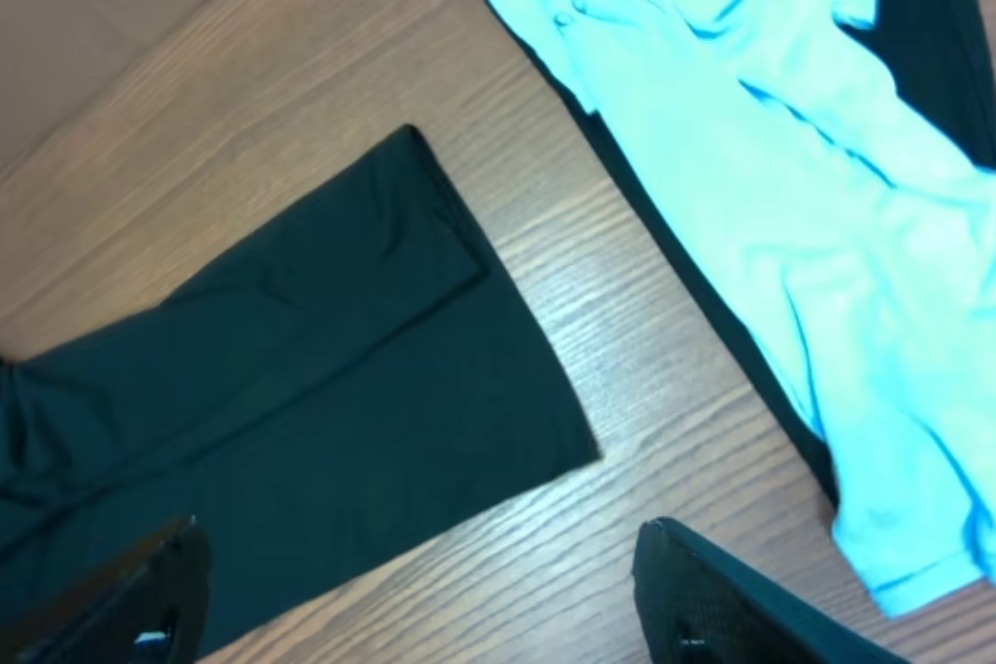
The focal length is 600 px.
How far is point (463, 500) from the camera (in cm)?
40.4
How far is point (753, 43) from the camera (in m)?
0.373
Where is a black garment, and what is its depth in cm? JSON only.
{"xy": [321, 406], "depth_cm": 45.5}
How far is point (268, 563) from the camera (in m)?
0.446
